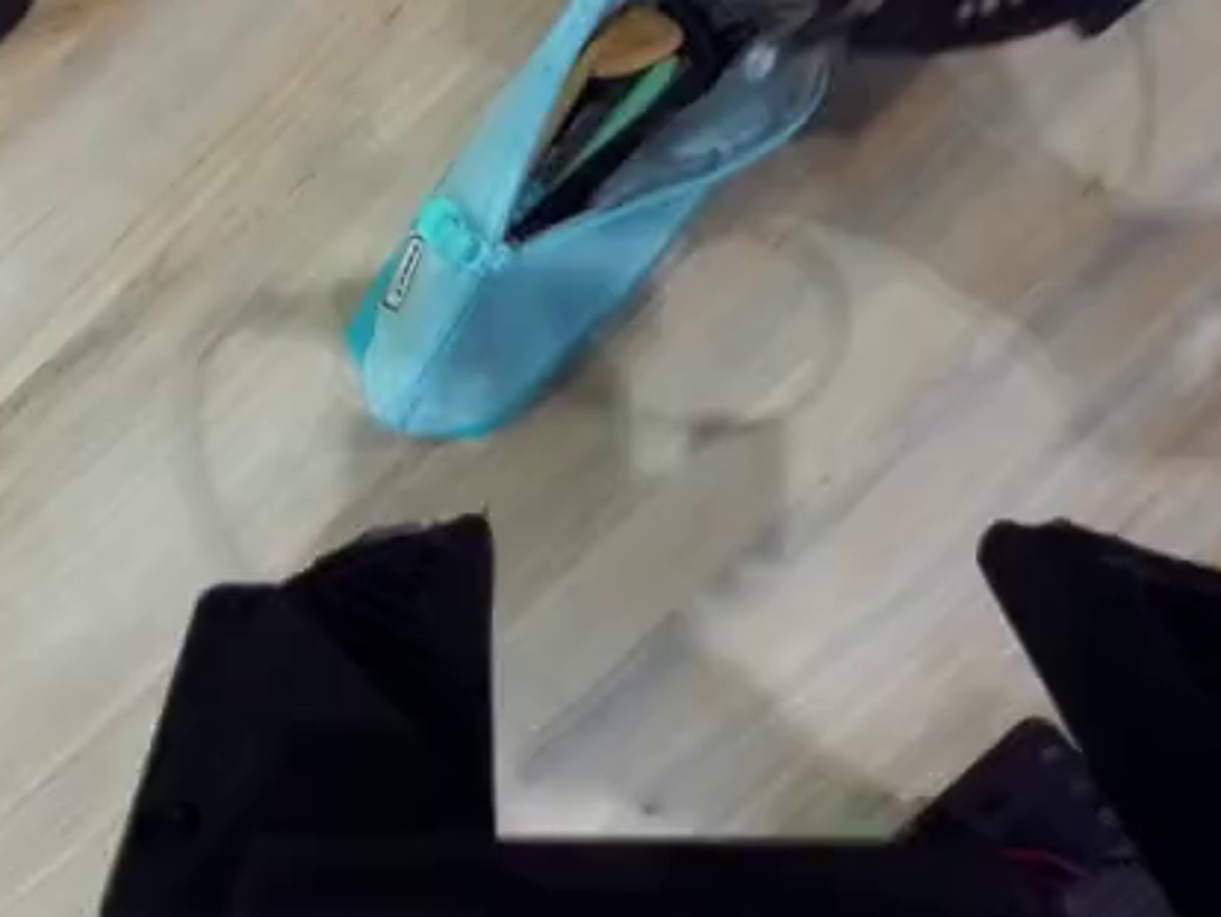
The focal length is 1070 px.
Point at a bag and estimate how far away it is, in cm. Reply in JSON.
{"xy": [550, 249], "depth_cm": 38.9}
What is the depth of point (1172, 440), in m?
0.50
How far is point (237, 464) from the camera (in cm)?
48.6
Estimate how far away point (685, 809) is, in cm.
50.4
